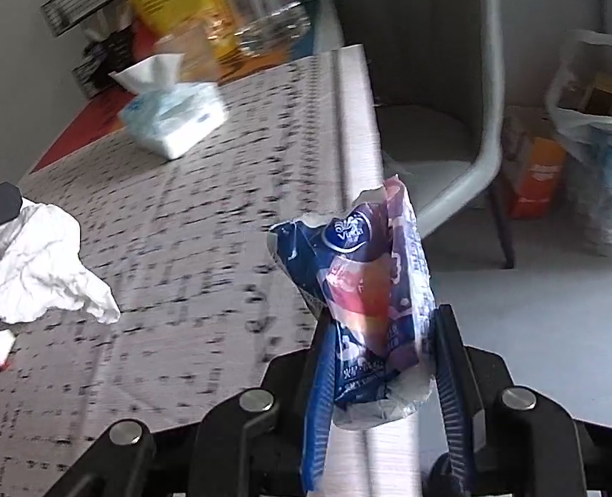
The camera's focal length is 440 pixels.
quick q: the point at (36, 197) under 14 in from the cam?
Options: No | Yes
No
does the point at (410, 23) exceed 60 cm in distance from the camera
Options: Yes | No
Yes
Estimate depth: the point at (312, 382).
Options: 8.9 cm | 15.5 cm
8.9 cm
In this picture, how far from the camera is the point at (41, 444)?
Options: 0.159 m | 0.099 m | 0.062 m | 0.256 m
0.256 m
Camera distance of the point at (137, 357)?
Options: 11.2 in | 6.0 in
11.2 in
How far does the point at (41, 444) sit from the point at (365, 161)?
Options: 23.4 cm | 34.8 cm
34.8 cm
